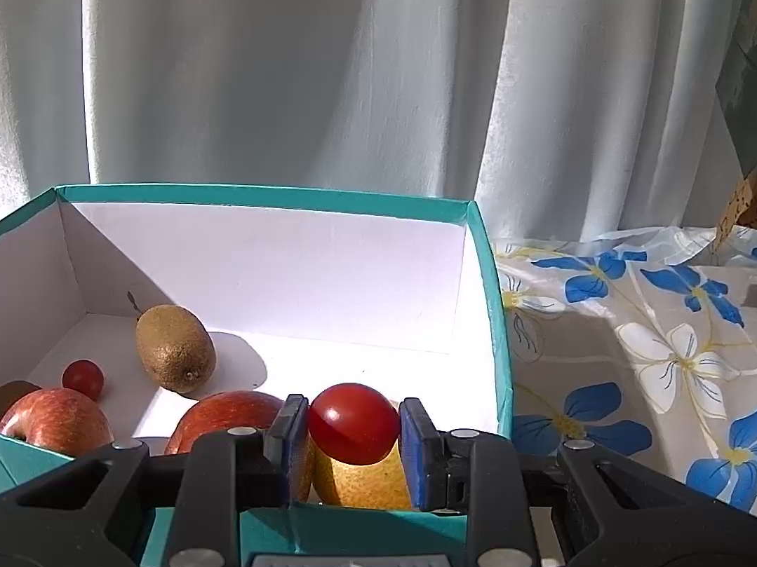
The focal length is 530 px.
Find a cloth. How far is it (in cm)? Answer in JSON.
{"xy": [490, 11], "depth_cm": 37.5}
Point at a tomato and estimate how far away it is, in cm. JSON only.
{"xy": [353, 425], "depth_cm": 12.8}
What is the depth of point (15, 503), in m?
0.062
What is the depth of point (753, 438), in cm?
24.4
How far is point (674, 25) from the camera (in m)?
0.357
